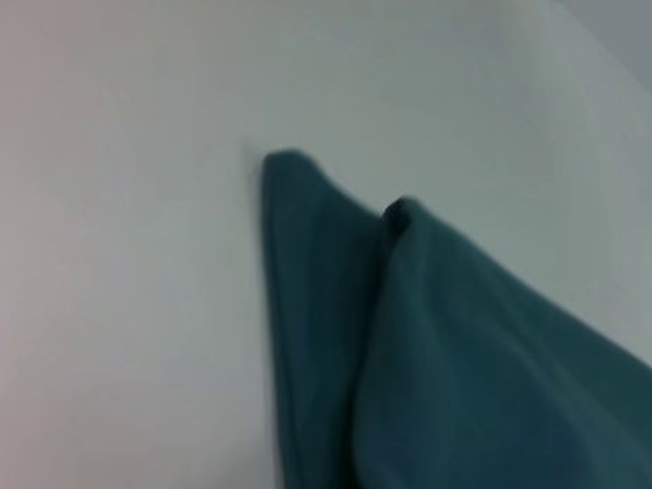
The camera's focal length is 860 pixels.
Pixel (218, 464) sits 249 mm from the camera.
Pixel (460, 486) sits 304 mm from the camera.
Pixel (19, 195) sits 253 mm from the camera.
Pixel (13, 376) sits 218 mm from the camera.
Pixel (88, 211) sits 269 mm from the camera.
